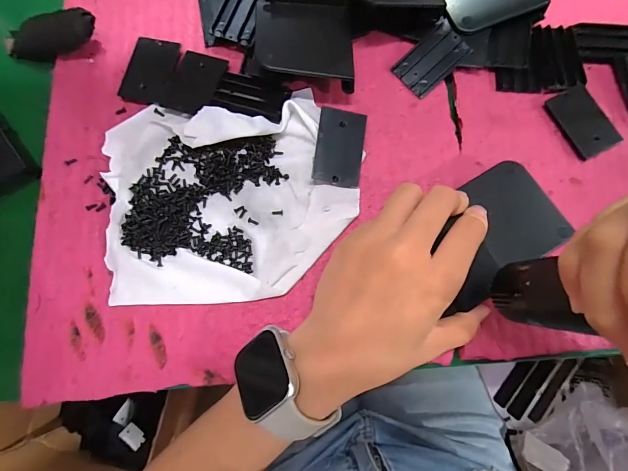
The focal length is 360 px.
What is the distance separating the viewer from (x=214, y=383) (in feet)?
0.823

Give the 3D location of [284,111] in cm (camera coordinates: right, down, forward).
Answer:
(-2.2, -9.3, 27.2)

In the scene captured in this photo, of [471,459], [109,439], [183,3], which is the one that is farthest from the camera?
[109,439]

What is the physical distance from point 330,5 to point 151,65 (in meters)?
0.147

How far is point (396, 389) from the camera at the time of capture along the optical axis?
46.9cm

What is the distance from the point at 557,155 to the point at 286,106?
212 millimetres

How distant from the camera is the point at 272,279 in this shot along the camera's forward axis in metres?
0.255

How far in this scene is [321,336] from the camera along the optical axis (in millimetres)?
211

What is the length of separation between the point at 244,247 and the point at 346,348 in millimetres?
106

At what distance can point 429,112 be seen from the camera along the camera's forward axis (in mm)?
289

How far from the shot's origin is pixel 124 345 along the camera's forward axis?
25.0cm

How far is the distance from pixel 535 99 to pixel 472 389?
0.353 m

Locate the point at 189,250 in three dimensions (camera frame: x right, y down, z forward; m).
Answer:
(-0.089, 0.011, 0.260)

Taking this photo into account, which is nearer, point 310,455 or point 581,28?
point 581,28

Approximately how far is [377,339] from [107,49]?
30.5cm

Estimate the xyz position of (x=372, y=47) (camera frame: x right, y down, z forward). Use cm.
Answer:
(4.8, -15.4, 29.8)

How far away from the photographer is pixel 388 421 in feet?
1.412

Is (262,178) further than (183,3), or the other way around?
(183,3)

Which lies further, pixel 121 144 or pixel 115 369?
pixel 121 144

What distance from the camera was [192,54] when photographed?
0.290m

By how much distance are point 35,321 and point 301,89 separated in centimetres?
25.6

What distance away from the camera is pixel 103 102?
28.4 centimetres

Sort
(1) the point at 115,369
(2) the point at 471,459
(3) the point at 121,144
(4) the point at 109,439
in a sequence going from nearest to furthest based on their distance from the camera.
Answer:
(1) the point at 115,369 < (3) the point at 121,144 < (2) the point at 471,459 < (4) the point at 109,439
